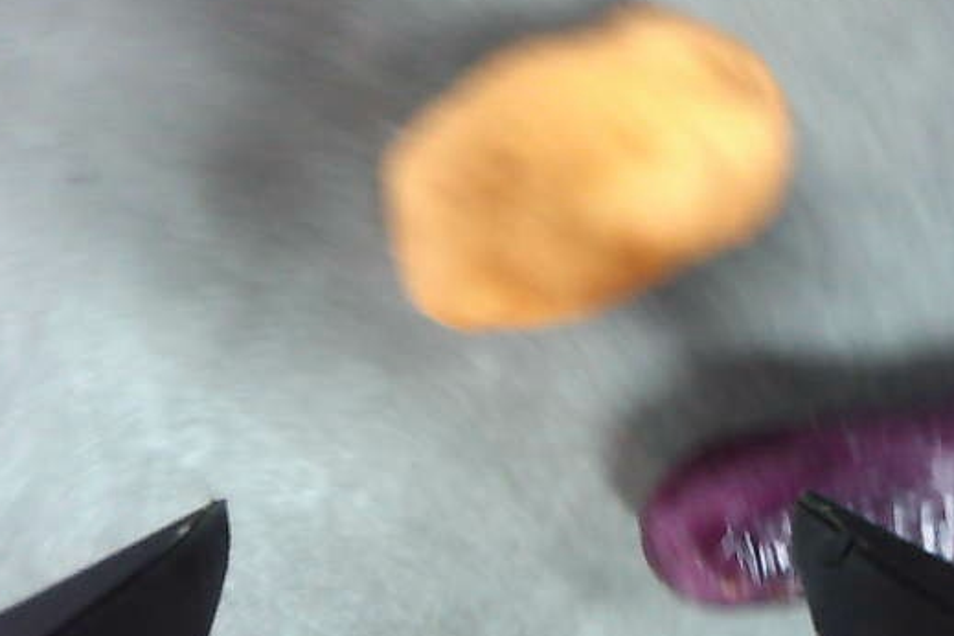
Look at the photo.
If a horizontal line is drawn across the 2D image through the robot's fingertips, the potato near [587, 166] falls above it.
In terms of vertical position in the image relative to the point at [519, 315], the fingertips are further down.
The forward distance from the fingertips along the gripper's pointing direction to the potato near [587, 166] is 6 centimetres.
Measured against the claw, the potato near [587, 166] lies right.
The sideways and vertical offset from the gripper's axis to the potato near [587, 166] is 2 centimetres right and 5 centimetres up.
